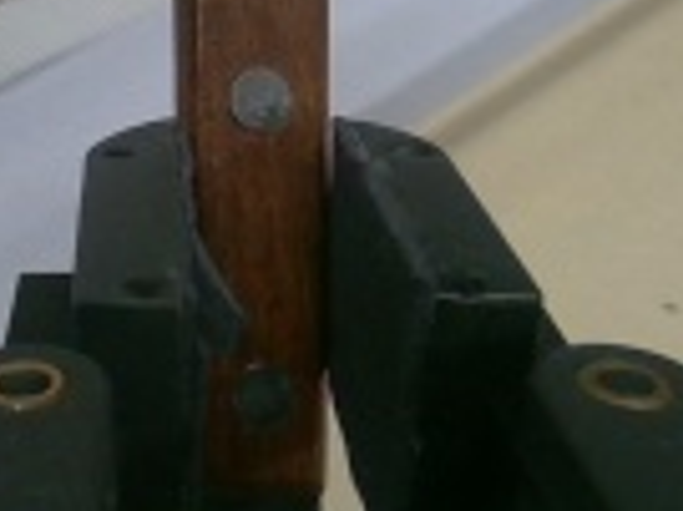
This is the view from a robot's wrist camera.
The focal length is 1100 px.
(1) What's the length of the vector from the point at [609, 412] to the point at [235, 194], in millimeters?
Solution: 37 mm
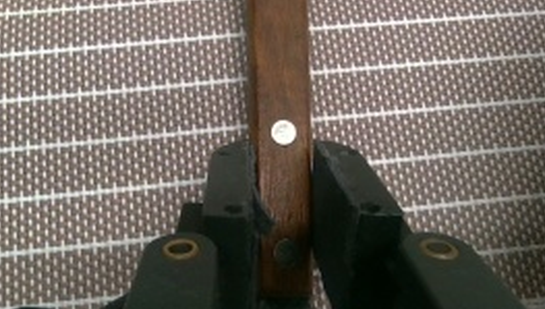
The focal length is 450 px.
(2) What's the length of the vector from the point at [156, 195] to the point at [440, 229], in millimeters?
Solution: 72 mm
